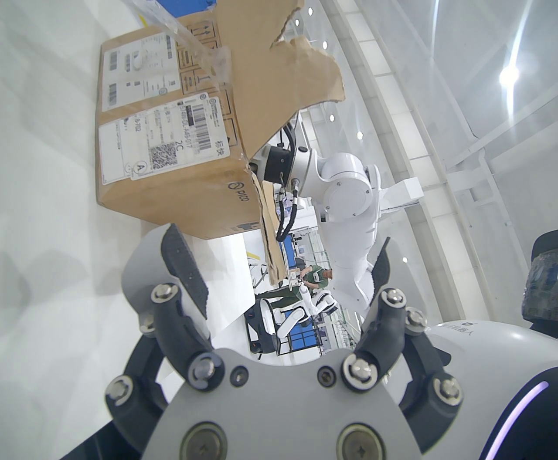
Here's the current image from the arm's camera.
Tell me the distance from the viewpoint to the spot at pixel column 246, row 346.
Approx. 280.3 cm.
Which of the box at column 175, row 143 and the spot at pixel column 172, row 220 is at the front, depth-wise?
The box at column 175, row 143.
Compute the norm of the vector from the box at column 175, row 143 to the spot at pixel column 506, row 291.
Approx. 616.1 cm.
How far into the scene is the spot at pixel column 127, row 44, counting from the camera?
Approx. 24.0 cm.
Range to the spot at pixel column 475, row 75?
Approx. 339.9 cm.
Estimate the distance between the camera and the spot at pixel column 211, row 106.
Approx. 21.9 cm.
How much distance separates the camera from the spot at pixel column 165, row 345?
Approx. 6.7 cm.
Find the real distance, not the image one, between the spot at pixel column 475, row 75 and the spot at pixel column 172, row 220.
Approx. 556.0 cm.
